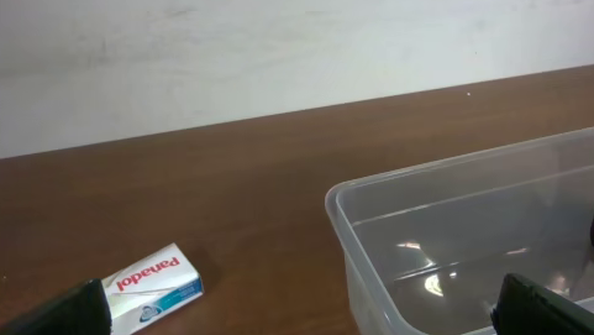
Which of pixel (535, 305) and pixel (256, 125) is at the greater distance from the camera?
pixel (256, 125)

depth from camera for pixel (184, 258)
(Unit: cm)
32.5 cm

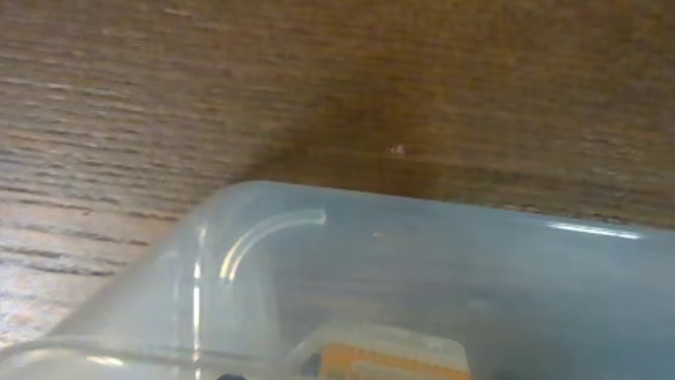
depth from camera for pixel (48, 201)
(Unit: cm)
13.0 cm

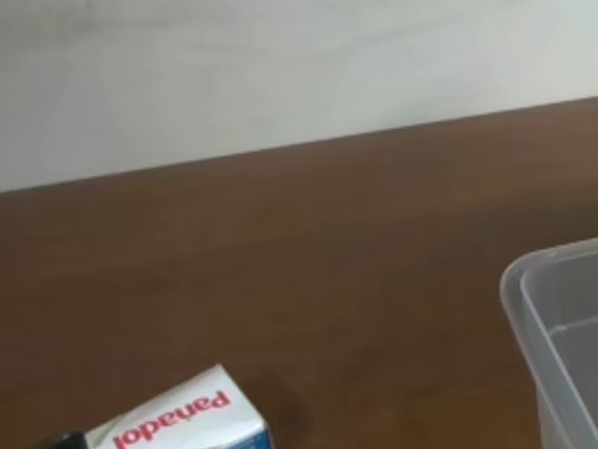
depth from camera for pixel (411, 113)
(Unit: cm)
61.5 cm

